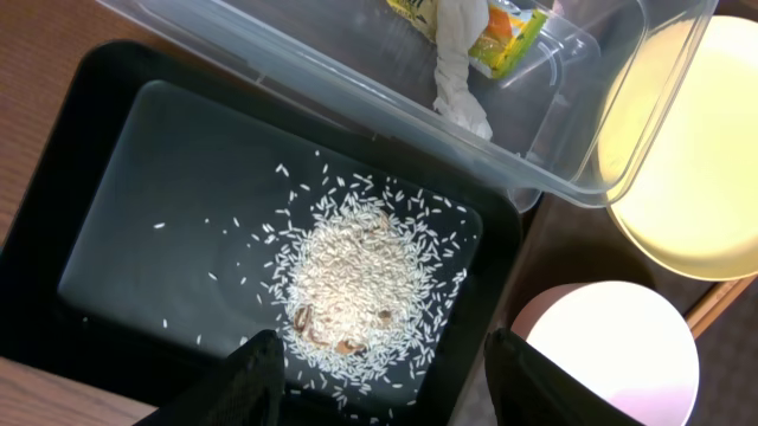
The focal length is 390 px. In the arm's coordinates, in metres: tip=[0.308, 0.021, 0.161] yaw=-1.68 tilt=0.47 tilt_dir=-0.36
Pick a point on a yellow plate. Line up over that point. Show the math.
Yellow plate: at (685, 212)
Where the gripper would land: (350, 265)
Offset right in the image: about 0.250 m
Offset up in the image: about 0.038 m
Image right, in the arm's axes = (cos(yaw), sin(yaw)) = (cos(-1.68), sin(-1.68)) = (-0.109, -0.994)
Image up, in the arm's axes = (-sin(yaw), cos(yaw)) = (0.994, -0.109)
Move = offset right * image right + offset up * image up = 0.250 * (-0.109, -0.994) + 0.038 * (0.994, -0.109) = (0.011, -0.253) m
New position = tip + move = (0.308, 0.021) + (0.011, -0.253) = (0.319, -0.232) m
Length of the move = sqrt(0.011^2 + (-0.253)^2) = 0.253 m
Lined up already (within 0.02 m)? 0.253 >= 0.02, so no
